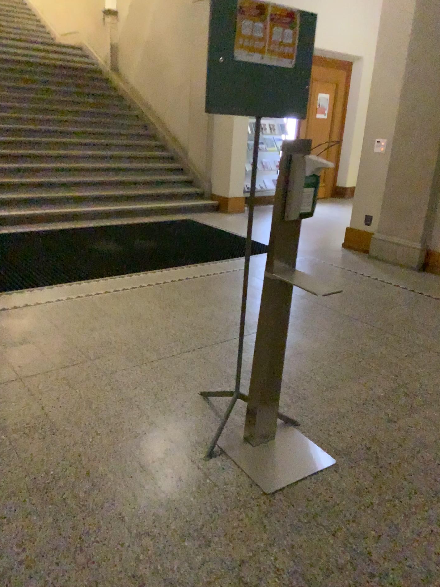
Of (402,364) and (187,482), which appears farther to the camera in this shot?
(402,364)

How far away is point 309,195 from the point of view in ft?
5.99

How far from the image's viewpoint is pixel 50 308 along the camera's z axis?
3.63 meters

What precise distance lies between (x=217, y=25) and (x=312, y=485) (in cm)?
182

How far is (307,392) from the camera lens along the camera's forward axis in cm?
271

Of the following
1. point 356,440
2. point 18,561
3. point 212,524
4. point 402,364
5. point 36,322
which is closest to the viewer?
point 18,561

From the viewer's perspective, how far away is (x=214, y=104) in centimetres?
185

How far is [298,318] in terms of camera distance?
3.72 meters

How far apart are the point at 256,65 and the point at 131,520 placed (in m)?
1.77

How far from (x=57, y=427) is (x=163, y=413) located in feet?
1.65

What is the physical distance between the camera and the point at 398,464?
2168mm

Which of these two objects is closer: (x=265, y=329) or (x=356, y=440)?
(x=265, y=329)

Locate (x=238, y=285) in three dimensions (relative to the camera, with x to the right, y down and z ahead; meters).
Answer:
(0.16, -0.07, 4.36)

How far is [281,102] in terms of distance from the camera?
6.48 ft

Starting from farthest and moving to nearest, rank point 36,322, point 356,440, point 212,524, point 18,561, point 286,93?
point 36,322
point 356,440
point 286,93
point 212,524
point 18,561

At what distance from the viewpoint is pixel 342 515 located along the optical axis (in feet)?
6.14

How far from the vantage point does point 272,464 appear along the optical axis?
2117mm

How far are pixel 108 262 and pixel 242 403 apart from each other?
2.64m

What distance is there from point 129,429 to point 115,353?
808 millimetres

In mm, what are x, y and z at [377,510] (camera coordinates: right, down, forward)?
(606, 837, 1905)

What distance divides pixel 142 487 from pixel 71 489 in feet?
0.91

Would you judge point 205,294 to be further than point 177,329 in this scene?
Yes

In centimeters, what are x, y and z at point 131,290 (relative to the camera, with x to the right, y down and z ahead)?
(-74, -3, 411)
